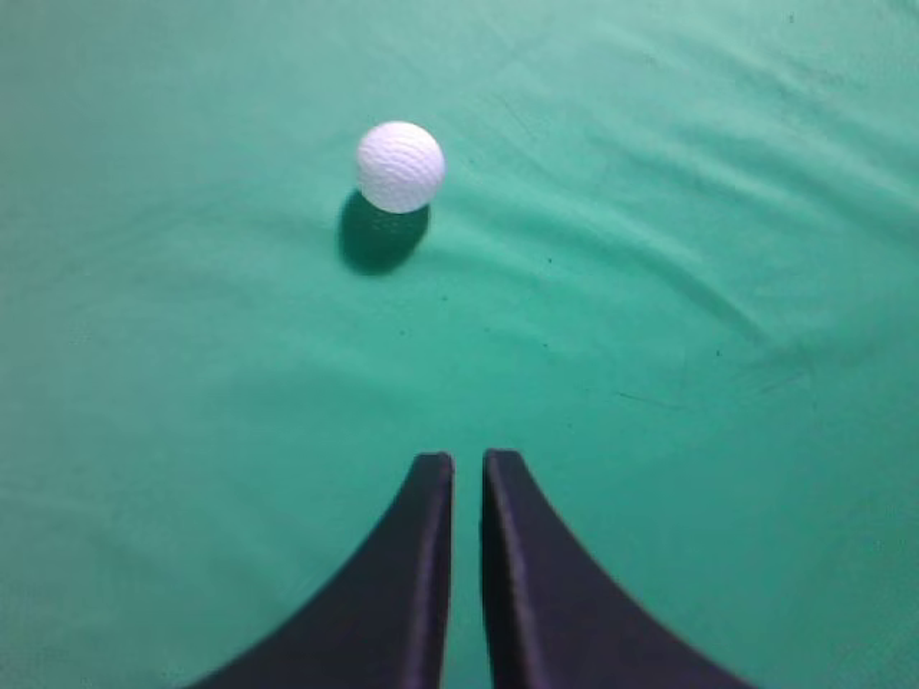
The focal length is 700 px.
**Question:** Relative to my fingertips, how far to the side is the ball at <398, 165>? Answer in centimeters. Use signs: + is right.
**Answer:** -3.0

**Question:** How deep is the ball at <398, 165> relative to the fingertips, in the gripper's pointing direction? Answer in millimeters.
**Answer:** 207

